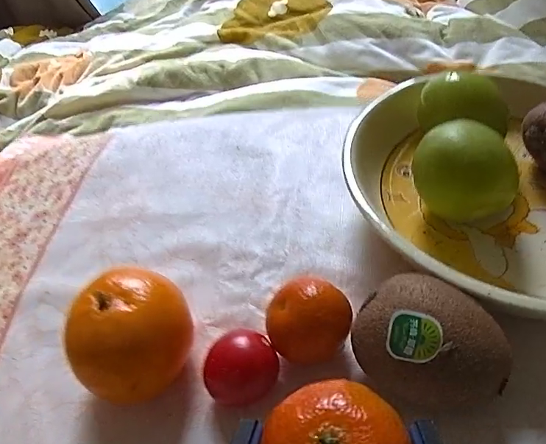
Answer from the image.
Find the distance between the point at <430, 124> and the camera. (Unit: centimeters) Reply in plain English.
Roughly 24.6 cm.
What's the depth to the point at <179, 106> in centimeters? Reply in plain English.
Somewhere near 77.7 cm.
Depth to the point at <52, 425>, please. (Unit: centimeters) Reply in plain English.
Looks like 19.5 cm.
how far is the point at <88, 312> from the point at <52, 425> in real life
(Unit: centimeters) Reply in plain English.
About 7.5 cm, straight-line.
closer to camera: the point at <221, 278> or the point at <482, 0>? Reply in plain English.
the point at <221, 278>
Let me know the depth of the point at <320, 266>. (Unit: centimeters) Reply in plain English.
Approximately 22.8 cm.
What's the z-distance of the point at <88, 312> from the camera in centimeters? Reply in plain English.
17.6 cm.
